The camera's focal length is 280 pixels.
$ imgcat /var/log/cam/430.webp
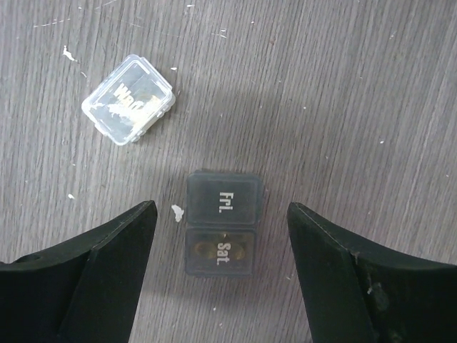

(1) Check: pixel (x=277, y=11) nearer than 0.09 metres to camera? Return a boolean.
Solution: False
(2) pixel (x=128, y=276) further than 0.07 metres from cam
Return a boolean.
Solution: True
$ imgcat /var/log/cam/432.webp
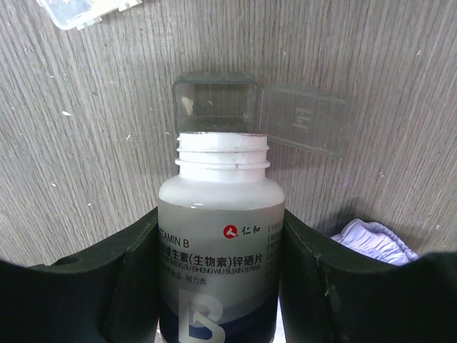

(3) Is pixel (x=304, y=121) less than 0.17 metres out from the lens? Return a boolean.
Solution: True
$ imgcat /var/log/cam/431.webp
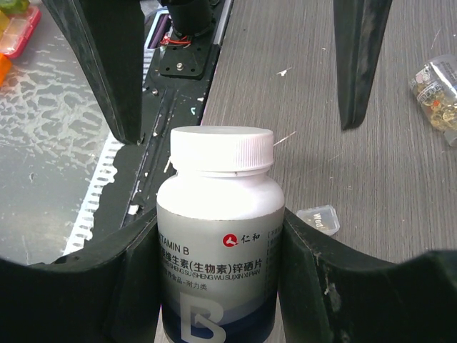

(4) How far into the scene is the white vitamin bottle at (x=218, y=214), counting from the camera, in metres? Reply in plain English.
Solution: The white vitamin bottle at (x=218, y=214) is at a depth of 0.090 metres.
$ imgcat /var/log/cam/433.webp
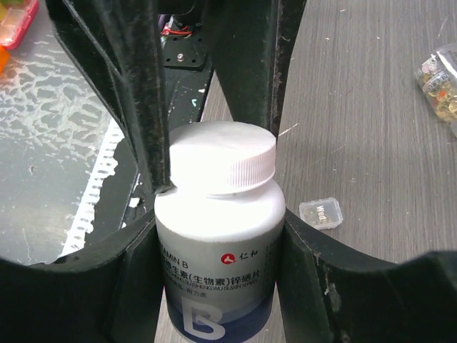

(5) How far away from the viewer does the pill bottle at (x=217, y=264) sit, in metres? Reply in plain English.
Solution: Looking through the camera, the pill bottle at (x=217, y=264) is about 0.094 metres away.
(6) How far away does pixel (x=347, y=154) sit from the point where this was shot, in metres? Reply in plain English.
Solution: The distance between the lens and pixel (x=347, y=154) is 0.325 metres.
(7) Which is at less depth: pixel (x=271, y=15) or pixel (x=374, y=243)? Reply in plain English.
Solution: The nearer to the camera, of pixel (x=271, y=15) and pixel (x=374, y=243), is pixel (x=271, y=15).
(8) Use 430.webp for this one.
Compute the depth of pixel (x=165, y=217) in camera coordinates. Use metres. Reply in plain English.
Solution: Pixel (x=165, y=217) sits 0.168 metres from the camera.
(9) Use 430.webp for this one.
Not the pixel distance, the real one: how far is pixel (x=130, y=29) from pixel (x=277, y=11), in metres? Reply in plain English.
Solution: A straight line from pixel (x=130, y=29) to pixel (x=277, y=11) would be 0.082 metres long.
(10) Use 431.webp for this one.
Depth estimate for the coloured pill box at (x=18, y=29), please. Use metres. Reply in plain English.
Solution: Seen from the camera, the coloured pill box at (x=18, y=29) lies at a depth of 0.494 metres.
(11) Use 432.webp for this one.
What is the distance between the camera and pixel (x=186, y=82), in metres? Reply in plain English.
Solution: The camera is separated from pixel (x=186, y=82) by 0.139 metres.
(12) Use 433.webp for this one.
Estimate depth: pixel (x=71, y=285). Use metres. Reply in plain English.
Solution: The estimated depth of pixel (x=71, y=285) from the camera is 0.054 metres.
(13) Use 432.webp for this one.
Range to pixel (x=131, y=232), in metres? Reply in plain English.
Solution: The camera is separated from pixel (x=131, y=232) by 0.100 metres.
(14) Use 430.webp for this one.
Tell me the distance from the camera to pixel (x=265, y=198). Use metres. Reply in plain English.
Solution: The photo places pixel (x=265, y=198) at a depth of 0.171 metres.
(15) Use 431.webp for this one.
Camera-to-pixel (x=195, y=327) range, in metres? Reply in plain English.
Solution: Relative to the camera, pixel (x=195, y=327) sits at a depth of 0.101 metres.
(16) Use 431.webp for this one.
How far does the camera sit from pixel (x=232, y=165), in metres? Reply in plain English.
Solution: The distance between the lens and pixel (x=232, y=165) is 0.092 metres.
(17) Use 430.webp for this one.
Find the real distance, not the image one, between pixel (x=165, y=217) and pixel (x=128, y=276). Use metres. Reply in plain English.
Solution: A straight line from pixel (x=165, y=217) to pixel (x=128, y=276) would be 0.058 metres long.
